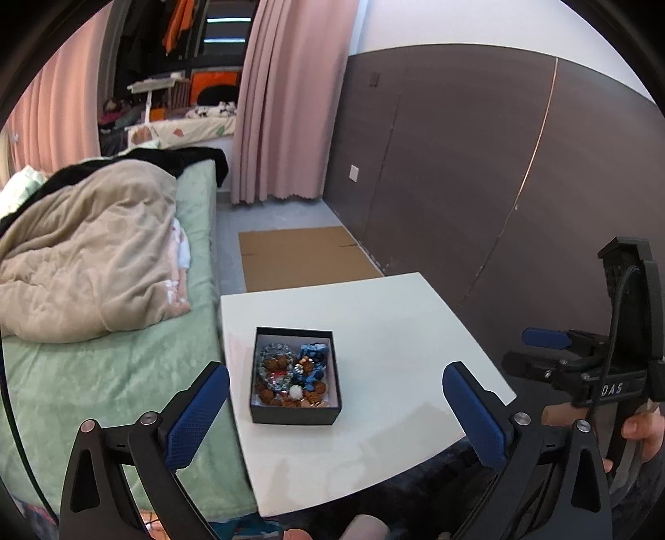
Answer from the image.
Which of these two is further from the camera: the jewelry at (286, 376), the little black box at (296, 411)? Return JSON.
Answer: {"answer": "jewelry"}
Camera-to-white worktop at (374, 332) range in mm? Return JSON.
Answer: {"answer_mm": 439}
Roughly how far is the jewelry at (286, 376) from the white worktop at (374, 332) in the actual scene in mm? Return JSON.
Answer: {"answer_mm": 180}
